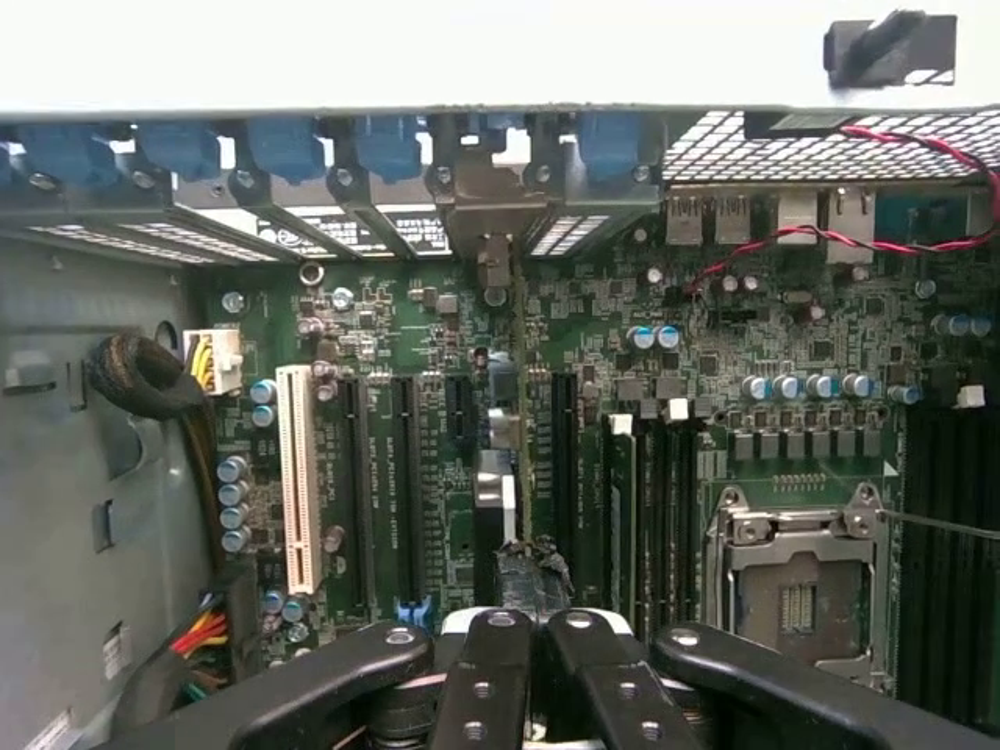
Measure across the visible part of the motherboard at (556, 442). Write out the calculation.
Physical size ≈ 27.5 cm
Edge pixels: (219, 427), (907, 459)
Size in the image = √((907 − 219)² + (459 − 427)²) = 689 px
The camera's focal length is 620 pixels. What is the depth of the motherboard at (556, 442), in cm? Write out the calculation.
Depth = focal length × physical size / size in the image = 620 × 27.5 / 689 = 24.7 cm
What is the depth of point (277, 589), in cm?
24.0
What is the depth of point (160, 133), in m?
0.111
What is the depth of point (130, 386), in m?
0.173
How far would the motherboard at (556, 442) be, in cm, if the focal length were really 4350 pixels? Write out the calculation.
Depth = focal length × physical size / size in the image = 4350 × 27.5 / 689 = 173.6 cm
